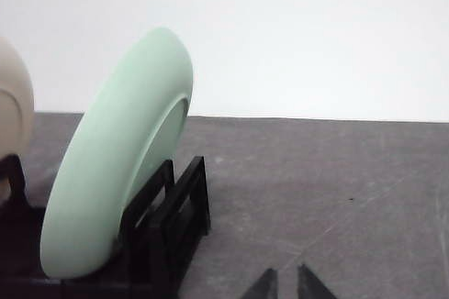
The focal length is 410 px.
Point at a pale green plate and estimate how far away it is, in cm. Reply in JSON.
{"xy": [115, 166], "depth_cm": 23.7}
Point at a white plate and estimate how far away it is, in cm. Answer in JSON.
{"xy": [5, 101], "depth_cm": 33.9}
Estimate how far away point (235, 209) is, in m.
0.44
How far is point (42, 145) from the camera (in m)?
0.59
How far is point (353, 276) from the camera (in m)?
0.35
